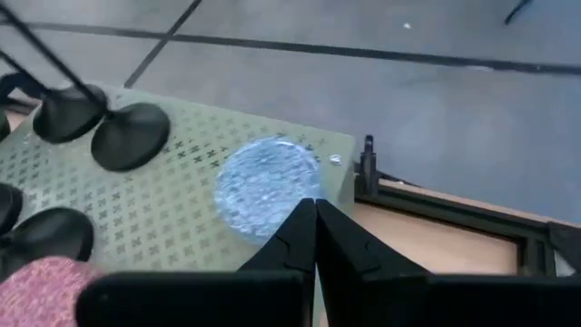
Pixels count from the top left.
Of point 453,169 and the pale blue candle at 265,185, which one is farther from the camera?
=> point 453,169
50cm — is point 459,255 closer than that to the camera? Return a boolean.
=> True
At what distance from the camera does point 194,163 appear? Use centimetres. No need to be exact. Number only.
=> 22
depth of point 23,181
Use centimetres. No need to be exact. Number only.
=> 24
